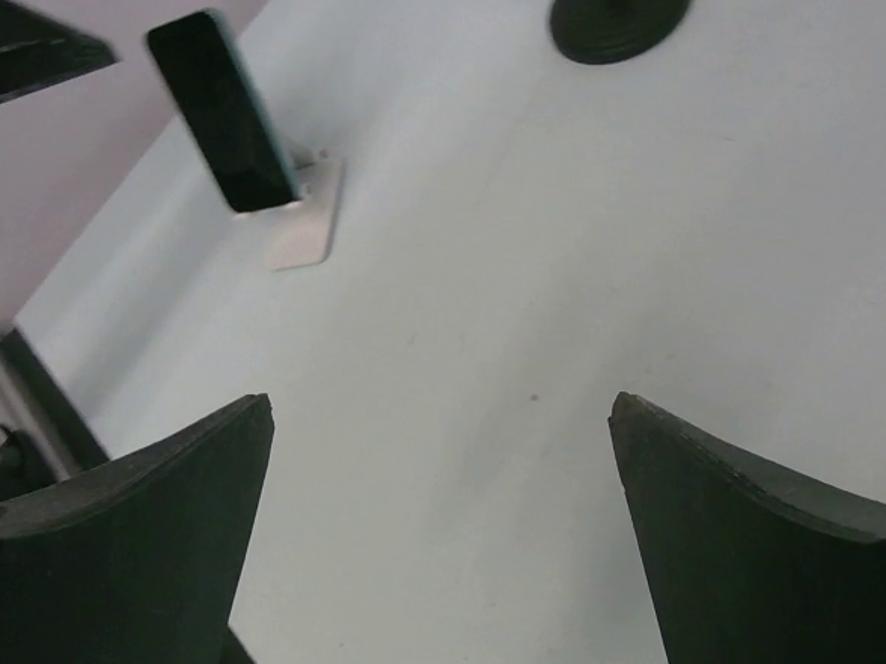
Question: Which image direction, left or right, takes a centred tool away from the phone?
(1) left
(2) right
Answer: 2

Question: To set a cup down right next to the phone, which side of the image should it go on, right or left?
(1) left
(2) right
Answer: 1

